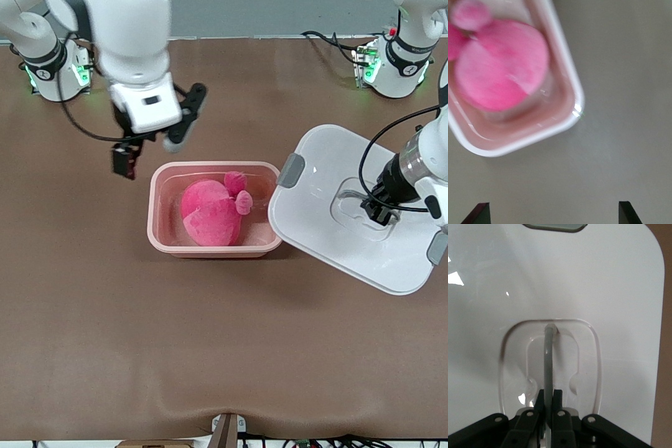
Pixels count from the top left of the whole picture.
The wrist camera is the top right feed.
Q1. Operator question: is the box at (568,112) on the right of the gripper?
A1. yes

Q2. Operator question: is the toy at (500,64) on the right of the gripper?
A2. no

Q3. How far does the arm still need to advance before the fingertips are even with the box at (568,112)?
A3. The box at (568,112): 25.5cm.

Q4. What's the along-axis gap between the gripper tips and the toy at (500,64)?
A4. That'd be 20.4cm.

